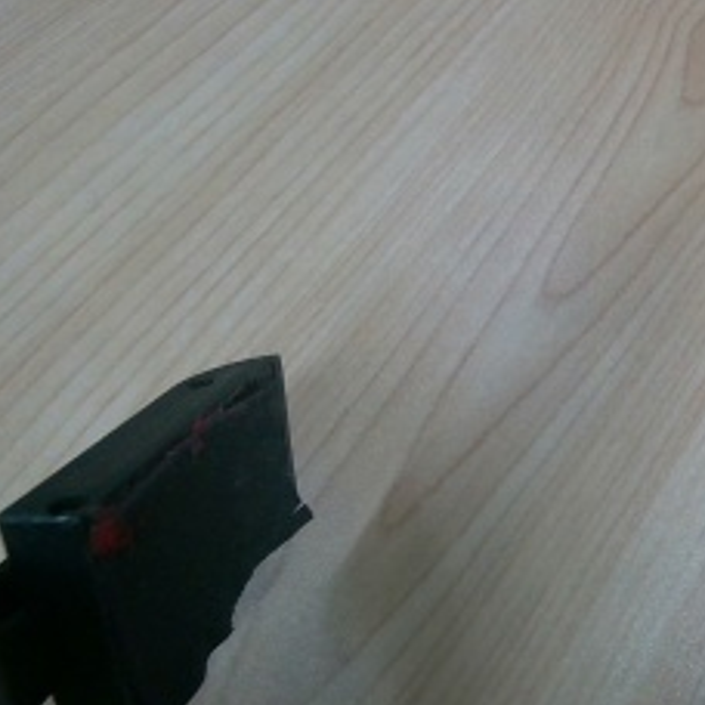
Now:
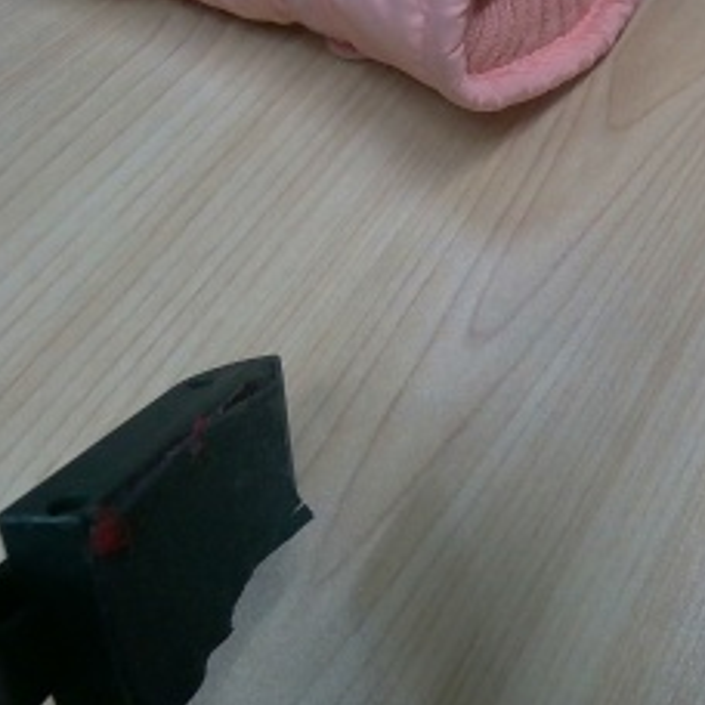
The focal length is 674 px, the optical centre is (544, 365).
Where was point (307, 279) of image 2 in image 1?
[378, 228]
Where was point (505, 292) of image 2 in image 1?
[578, 256]
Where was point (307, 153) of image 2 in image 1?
[378, 101]
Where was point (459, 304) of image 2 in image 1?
[532, 264]
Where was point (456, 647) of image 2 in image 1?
[526, 599]
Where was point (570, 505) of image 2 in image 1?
[641, 469]
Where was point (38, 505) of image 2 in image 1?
on the gripper
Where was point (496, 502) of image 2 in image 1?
[567, 461]
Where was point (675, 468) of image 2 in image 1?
out of view
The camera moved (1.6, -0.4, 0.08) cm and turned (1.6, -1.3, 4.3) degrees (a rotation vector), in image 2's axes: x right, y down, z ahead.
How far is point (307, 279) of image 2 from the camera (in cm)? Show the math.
In image 1: (378, 228)
Lens distortion: small
Without the rotation = (378, 228) rotated by (-1.6, 1.3, -4.3) degrees = (386, 260)
Shift in x = 386 - 307 = 79 px
Pixels from centre = 386 - 544 = -158 px
Depth = (focal length * move right - pixels from centre * move ahead) / shift = (674 * 1.6 - (-158) * 0.08) / 79 = (1078.4 - (-12.64)) / 79 = 1091.04 / 79 = 13.8 cm
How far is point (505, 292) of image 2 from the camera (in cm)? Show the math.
In image 1: (578, 256)
Lens distortion: small
Without the rotation = (578, 256) rotated by (-1.6, 1.3, -4.3) degrees = (586, 272)
Shift in x = 586 - 505 = 81 px
Pixels from centre = 586 - 544 = 42 px
Depth = (focal length * move right - pixels from centre * move ahead) / shift = (674 * 1.6 - 42 * 0.08) / 81 = (1078.4 - 3.36) / 81 = 1075.04 / 81 = 13.3 cm
